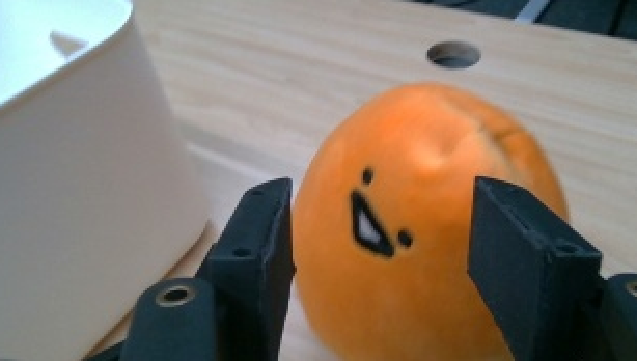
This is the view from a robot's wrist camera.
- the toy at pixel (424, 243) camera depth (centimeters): 13
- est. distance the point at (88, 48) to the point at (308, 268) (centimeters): 12
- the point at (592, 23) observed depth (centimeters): 155
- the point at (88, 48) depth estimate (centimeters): 18
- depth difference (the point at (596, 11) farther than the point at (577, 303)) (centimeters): 153
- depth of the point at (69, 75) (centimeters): 18
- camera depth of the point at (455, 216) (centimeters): 12
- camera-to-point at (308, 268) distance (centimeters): 18
